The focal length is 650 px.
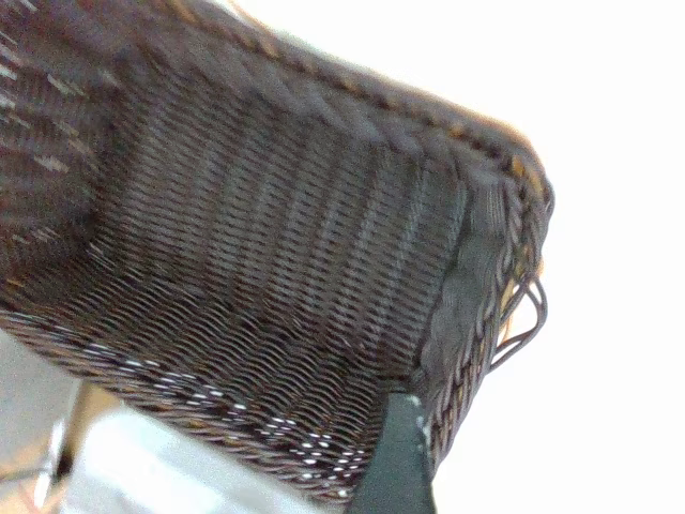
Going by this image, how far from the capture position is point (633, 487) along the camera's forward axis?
19.27 inches

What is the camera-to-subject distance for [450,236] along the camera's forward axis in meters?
0.430

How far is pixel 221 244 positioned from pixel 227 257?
1.0 centimetres

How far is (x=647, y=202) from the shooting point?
0.442 m

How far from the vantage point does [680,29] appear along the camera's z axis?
1.346 feet

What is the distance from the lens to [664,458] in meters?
0.481

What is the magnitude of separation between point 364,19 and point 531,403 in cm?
30.8

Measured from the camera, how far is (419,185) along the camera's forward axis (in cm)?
43.1

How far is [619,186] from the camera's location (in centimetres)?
44.4

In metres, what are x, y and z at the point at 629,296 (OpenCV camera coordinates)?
(0.205, 0.023, 0.459)

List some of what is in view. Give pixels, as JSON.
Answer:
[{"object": "brown basket", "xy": [521, 169]}]

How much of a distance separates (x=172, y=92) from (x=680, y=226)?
360 mm

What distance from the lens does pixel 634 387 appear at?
0.475m

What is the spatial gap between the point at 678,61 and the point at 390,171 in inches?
7.61

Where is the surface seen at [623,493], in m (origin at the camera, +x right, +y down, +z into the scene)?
(0.215, 0.173, 0.492)
